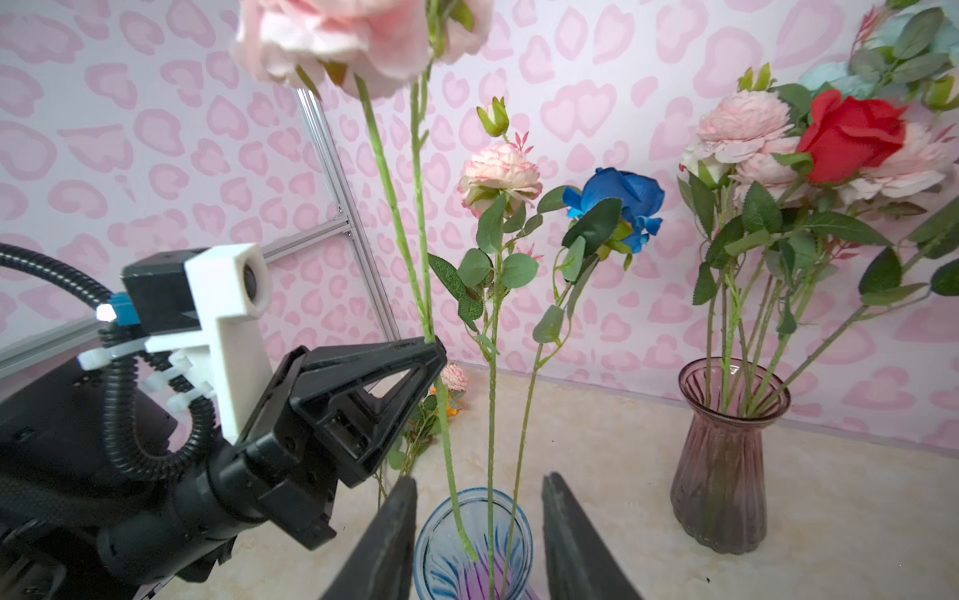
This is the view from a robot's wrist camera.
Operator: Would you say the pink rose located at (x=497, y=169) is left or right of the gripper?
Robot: Right!
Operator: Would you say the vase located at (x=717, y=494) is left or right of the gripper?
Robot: Right!
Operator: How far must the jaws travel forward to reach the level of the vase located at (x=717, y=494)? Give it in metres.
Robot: 0.190 metres from the fingertips.
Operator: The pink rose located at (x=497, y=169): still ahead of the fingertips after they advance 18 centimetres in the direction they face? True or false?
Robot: true
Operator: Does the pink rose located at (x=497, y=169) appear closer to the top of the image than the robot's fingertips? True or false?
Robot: True.
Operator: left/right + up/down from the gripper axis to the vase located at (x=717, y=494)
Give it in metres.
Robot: Move the gripper 0.285 metres to the right and 0.276 metres down.
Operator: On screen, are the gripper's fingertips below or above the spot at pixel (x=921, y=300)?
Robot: The gripper's fingertips appear below the spot at pixel (x=921, y=300) in the image.
